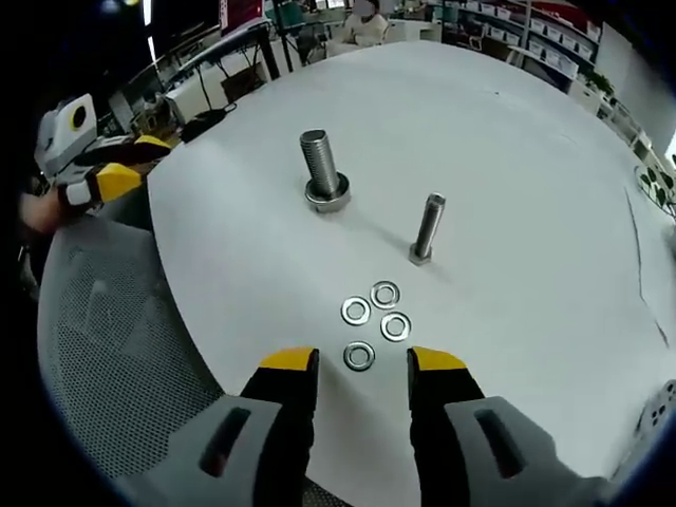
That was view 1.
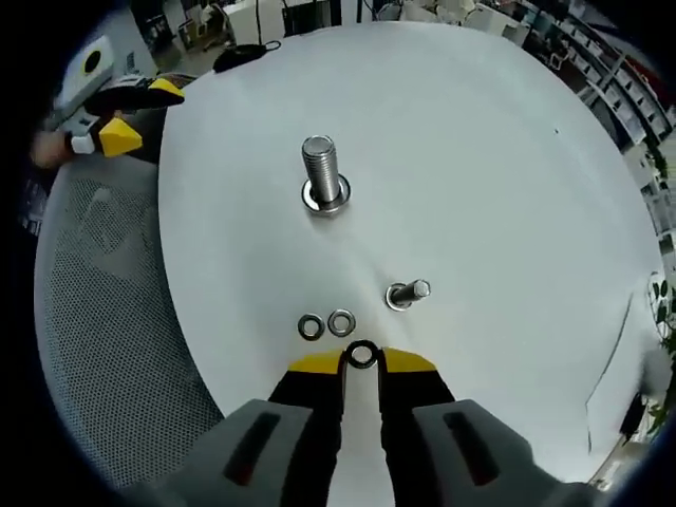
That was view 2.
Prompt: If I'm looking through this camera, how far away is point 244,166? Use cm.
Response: 19.3 cm

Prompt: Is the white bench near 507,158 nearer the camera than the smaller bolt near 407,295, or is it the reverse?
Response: The smaller bolt

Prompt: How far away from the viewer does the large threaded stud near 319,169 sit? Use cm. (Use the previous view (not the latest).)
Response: 14.8 cm

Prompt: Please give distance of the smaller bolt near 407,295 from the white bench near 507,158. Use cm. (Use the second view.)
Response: 22.0 cm

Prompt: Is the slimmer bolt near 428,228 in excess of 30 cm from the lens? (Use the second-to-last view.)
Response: No

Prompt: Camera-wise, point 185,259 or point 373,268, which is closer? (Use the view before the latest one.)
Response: Point 373,268

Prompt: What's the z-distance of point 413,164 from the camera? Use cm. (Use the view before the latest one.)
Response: 19.8 cm

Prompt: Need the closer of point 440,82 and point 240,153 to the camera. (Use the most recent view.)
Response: Point 240,153

